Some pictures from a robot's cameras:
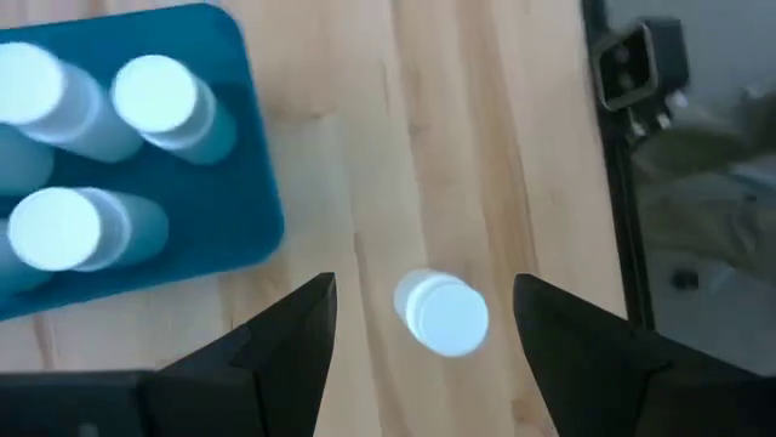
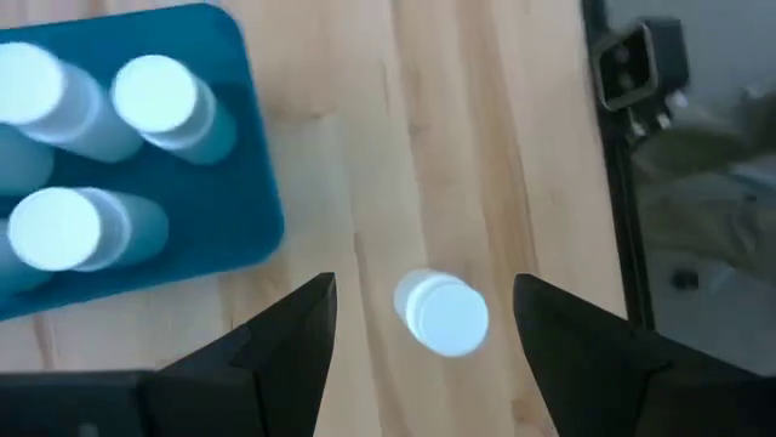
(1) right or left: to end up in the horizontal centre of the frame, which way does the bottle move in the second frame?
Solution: right
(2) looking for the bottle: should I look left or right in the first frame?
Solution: left
